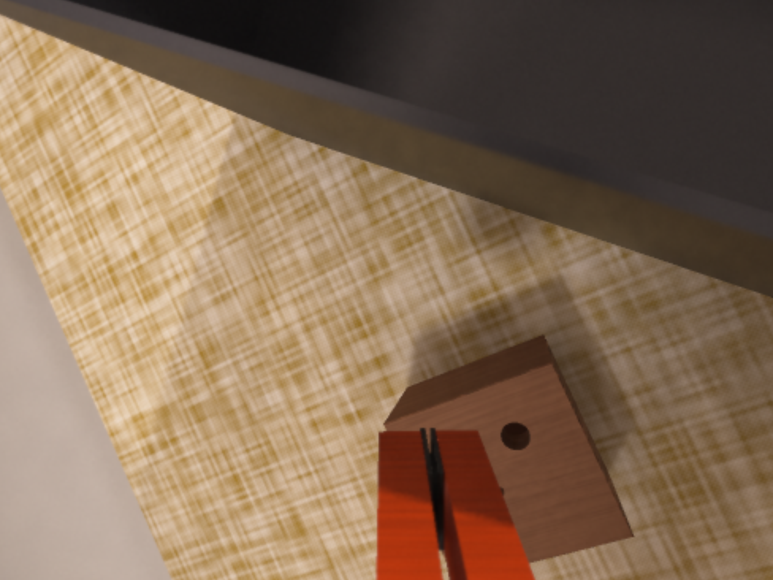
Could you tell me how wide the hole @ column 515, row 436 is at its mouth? 1.0 cm
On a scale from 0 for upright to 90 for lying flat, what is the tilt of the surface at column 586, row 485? 90 deg
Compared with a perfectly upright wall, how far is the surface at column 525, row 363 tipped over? 1 deg
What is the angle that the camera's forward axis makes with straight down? 16 deg
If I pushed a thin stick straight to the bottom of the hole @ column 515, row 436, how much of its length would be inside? 1.3 cm
